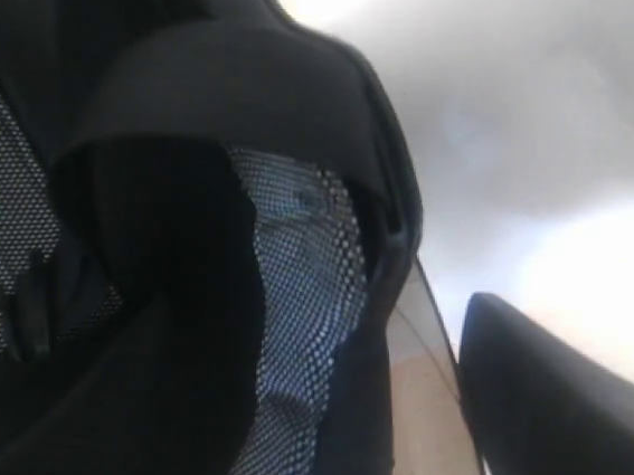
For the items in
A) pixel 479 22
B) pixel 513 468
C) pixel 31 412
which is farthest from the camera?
pixel 479 22

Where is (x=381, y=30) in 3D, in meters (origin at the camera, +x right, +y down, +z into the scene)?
(0.030, -0.096, 0.251)

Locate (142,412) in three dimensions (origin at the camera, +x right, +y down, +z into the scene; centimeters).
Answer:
(-3.2, 3.2, 10.5)

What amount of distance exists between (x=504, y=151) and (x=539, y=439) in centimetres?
18.0

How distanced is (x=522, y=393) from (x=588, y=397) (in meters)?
0.020

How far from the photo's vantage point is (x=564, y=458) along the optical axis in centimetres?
8.3

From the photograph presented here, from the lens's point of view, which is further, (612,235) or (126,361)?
(612,235)

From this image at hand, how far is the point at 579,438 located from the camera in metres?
0.078

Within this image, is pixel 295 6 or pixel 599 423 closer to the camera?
pixel 599 423

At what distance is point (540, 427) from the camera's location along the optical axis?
0.299 ft

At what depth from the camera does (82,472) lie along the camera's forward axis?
0.271 ft

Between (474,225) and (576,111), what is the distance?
6.7 cm

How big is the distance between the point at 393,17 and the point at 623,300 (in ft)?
0.605

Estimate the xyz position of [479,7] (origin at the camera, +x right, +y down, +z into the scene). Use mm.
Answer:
(69, -98, 230)

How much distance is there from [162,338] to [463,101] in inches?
7.14

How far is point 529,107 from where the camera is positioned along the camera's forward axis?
241mm

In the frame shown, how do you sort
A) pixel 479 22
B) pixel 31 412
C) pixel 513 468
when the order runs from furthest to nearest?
pixel 479 22 > pixel 513 468 > pixel 31 412

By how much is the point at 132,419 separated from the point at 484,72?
202mm

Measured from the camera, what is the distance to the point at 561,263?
273mm

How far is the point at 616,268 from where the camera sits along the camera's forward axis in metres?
0.281

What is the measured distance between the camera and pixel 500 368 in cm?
10.6

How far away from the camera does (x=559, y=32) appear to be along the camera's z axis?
227mm

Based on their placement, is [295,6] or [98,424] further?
[295,6]
